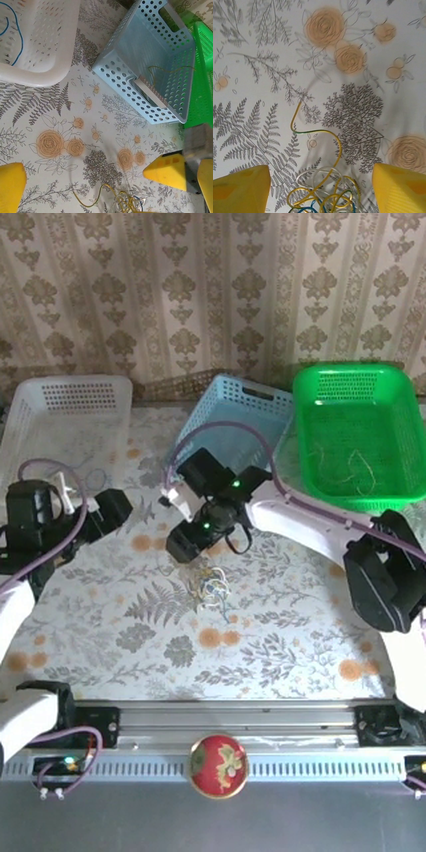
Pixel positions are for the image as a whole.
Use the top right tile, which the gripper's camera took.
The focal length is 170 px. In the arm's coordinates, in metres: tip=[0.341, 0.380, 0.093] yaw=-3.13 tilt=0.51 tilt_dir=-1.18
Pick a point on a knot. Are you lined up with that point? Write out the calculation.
Knot: at (322, 199)
Where the gripper would land: (336, 145)
Gap right in the image ≈ -0.015 m
Gap up in the image ≈ -0.053 m
Image right, in the arm's axes = (cos(yaw), sin(yaw)) = (cos(-3.13), sin(-3.13)) = (-1.000, -0.012)
Image up, in the arm's axes = (-sin(yaw), cos(yaw)) = (0.012, -1.000)
Move = gap right × image right + gap up × image up = -0.015 × (-1.000, -0.012) + (-0.053) × (0.012, -1.000) = (0.014, 0.053) m
Target = tip + move = (0.341, 0.380) + (0.014, 0.053) = (0.355, 0.433) m
Length of the move = √(0.014² + 0.053²) = 0.055 m
Lined up (within 0.02 m)? 0.055 ≥ 0.02, so no
